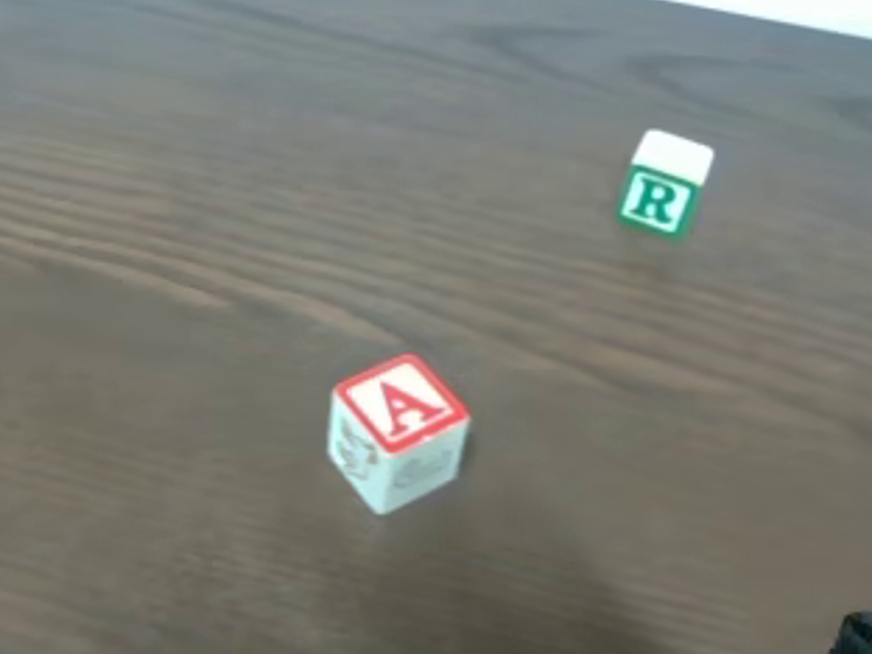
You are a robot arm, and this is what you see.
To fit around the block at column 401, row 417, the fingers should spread 4 centimetres.
